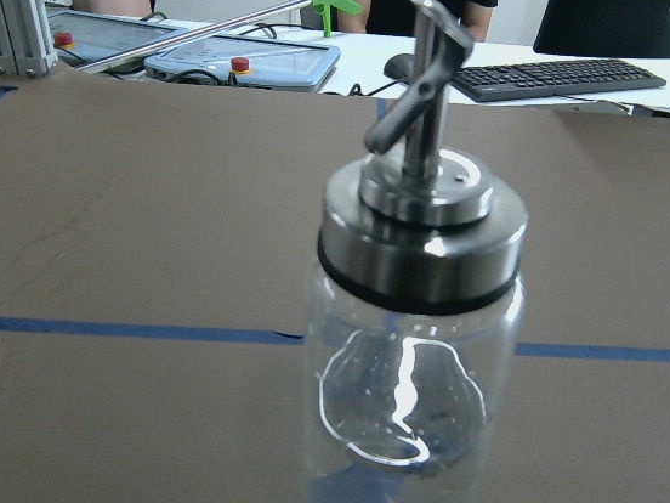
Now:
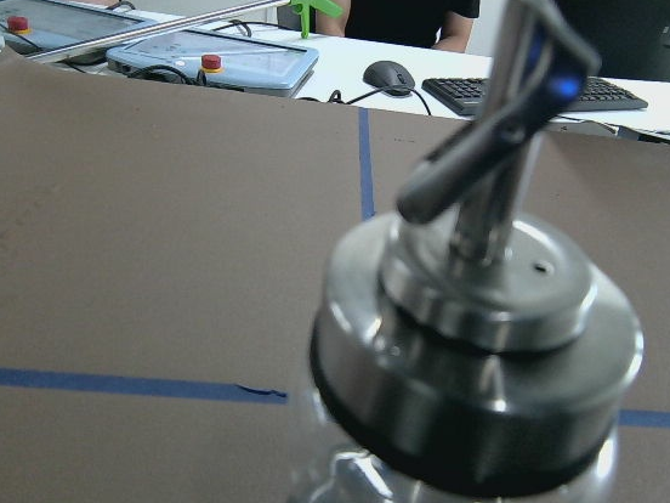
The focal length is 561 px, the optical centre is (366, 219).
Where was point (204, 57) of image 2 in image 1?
[233, 60]
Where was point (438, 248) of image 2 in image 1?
[395, 172]
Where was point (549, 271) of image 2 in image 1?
[464, 180]
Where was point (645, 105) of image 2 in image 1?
[663, 83]
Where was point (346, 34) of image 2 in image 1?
[367, 30]
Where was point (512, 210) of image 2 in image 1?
[434, 140]
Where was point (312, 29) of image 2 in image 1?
[334, 28]
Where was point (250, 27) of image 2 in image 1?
[275, 29]
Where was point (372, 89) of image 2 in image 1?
[390, 81]
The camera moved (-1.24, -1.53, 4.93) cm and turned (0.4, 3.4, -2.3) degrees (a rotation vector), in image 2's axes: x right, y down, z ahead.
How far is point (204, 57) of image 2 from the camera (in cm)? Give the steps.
In image 1: (233, 60)
Lens distortion: small
With the camera's turn undone = (233, 60) rotated by (-0.4, -3.4, 2.3) degrees = (204, 56)
Shift in y = 56 - 57 = -1 px, too small to triangulate
Estimated depth ≈ 83.6 cm
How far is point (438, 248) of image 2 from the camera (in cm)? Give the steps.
In image 1: (395, 172)
Lens distortion: small
With the camera's turn undone = (395, 172) rotated by (-0.4, -3.4, 2.3) degrees = (363, 177)
Shift in x = 363 - 438 = -75 px
Pixels from centre = 363 - 366 = -3 px
Depth = (focal length × move right - pixels from centre × move ahead) / shift = (561 × (-1.24) - (-3) × 4.93) / (-75) = (-695.64 - (-14.79)) / (-75) = -680.85 / (-75) = 9.1 cm
